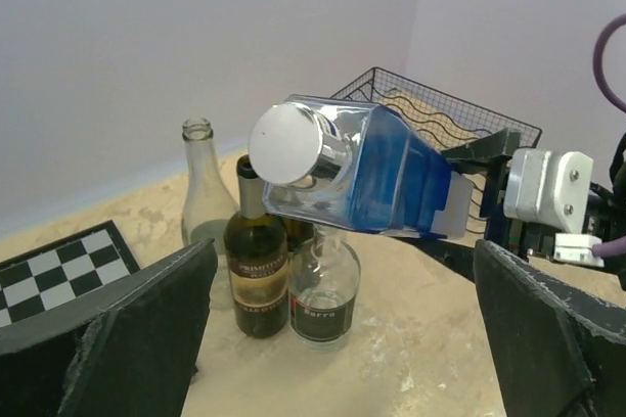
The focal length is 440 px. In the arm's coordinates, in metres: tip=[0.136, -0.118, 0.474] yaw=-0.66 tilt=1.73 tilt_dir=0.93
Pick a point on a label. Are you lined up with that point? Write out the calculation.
Label: at (320, 324)
Spot straight below the gripper: below the picture
Gap right in the picture ≈ -0.010 m
Gap up in the picture ≈ 0.209 m
Picture right, in the arm's axes = (cos(yaw), sin(yaw)) = (cos(-0.66), sin(-0.66)) = (0.790, -0.613)
Picture up, in the arm's axes = (-sin(yaw), cos(yaw)) = (0.613, 0.790)
Move = gap right × picture right + gap up × picture up = -0.010 × (0.790, -0.613) + 0.209 × (0.613, 0.790) = (0.120, 0.171) m
New position = tip + move = (0.136, -0.118) + (0.120, 0.171) = (0.256, 0.053) m
Length of the move = √(0.120² + 0.171²) = 0.209 m
Lined up (within 0.02 m)? 0.209 ≥ 0.02, so no
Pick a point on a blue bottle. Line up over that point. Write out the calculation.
Blue bottle: at (356, 177)
Spot straight below the gripper: below the picture
Gap right in the picture ≈ 0.004 m
Gap up in the picture ≈ 0.049 m
Picture right, in the arm's axes = (cos(yaw), sin(yaw)) = (cos(-0.66), sin(-0.66)) = (0.790, -0.613)
Picture up, in the arm's axes = (-sin(yaw), cos(yaw)) = (0.613, 0.790)
Move = gap right × picture right + gap up × picture up = 0.004 × (0.790, -0.613) + 0.049 × (0.613, 0.790) = (0.033, 0.036) m
New position = tip + move = (0.136, -0.118) + (0.033, 0.036) = (0.169, -0.082) m
Length of the move = √(0.033² + 0.036²) = 0.049 m
Already lined up (within 0.02 m)? 0.049 ≥ 0.02, so no
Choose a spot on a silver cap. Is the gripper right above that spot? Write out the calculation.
Silver cap: at (299, 150)
Spot straight below the gripper: below the picture
Gap right in the picture ≈ -0.020 m
Gap up in the picture ≈ 0.041 m
Picture right, in the arm's axes = (cos(yaw), sin(yaw)) = (cos(-0.66), sin(-0.66)) = (0.790, -0.613)
Picture up, in the arm's axes = (-sin(yaw), cos(yaw)) = (0.613, 0.790)
Move = gap right × picture right + gap up × picture up = -0.020 × (0.790, -0.613) + 0.041 × (0.613, 0.790) = (0.009, 0.045) m
New position = tip + move = (0.136, -0.118) + (0.009, 0.045) = (0.145, -0.073) m
Length of the move = √(0.009² + 0.045²) = 0.046 m
Lined up (within 0.02 m)? 0.046 ≥ 0.02, so no
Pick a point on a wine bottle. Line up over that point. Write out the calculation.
Wine bottle: at (257, 248)
Spot straight below the gripper: below the picture
Gap right in the picture ≈ -0.088 m
Gap up in the picture ≈ 0.234 m
Picture right, in the arm's axes = (cos(yaw), sin(yaw)) = (cos(-0.66), sin(-0.66)) = (0.790, -0.613)
Picture up, in the arm's axes = (-sin(yaw), cos(yaw)) = (0.613, 0.790)
Move = gap right × picture right + gap up × picture up = -0.088 × (0.790, -0.613) + 0.234 × (0.613, 0.790) = (0.074, 0.239) m
New position = tip + move = (0.136, -0.118) + (0.074, 0.239) = (0.210, 0.121) m
Length of the move = √(0.074² + 0.239²) = 0.250 m
Already lined up (within 0.02 m)? 0.250 ≥ 0.02, so no
